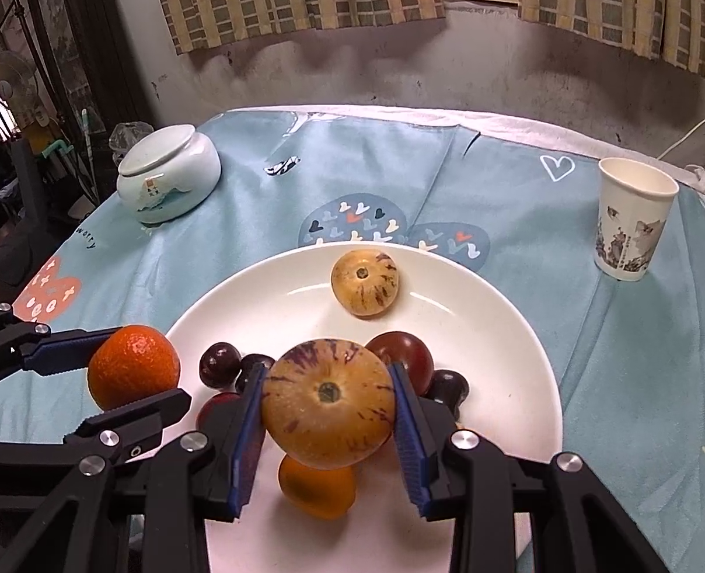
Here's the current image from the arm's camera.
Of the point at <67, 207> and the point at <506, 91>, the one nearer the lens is the point at <506, 91>.
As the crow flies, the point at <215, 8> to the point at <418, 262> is 40.7 inches.
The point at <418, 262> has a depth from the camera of 9.6 inches.
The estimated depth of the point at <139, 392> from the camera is 4.8 inches.
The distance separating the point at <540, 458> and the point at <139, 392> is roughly 7.4 inches.
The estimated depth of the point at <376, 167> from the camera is 14.8 inches.
